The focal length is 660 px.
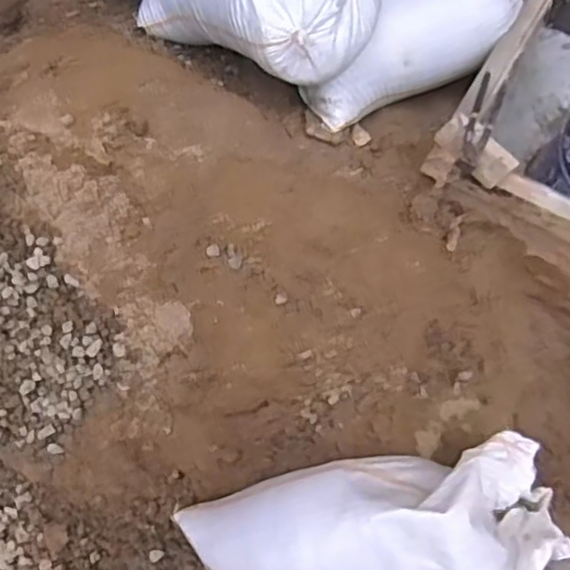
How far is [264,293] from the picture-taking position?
1198 millimetres

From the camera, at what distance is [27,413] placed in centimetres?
108.9

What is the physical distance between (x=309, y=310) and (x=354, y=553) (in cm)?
42.4

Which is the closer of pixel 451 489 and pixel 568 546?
pixel 451 489

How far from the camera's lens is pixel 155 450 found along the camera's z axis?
1173 mm

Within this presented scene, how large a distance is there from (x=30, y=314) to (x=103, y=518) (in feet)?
1.285

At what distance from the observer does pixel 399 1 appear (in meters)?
1.370

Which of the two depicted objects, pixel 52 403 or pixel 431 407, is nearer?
pixel 52 403

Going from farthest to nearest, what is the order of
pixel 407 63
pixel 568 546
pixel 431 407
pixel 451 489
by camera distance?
1. pixel 407 63
2. pixel 431 407
3. pixel 568 546
4. pixel 451 489

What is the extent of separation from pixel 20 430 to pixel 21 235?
1.154 feet

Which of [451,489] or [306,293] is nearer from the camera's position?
[451,489]

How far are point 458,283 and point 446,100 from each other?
0.410 meters

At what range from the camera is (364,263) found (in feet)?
4.198

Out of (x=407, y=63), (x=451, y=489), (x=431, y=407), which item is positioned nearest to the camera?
(x=451, y=489)

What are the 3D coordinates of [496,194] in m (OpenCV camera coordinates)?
(0.357, -0.156, 1.240)

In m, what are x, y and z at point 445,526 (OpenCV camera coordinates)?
(0.222, 0.348, 0.984)

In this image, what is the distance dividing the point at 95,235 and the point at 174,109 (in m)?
0.277

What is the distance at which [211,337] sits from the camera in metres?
1.157

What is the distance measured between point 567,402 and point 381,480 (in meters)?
0.470

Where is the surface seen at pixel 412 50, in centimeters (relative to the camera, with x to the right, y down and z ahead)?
(24.0, -46.5, 139.7)

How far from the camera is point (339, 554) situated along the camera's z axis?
3.281ft

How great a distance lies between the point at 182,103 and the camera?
4.081 ft

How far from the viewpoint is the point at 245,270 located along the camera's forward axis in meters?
1.201
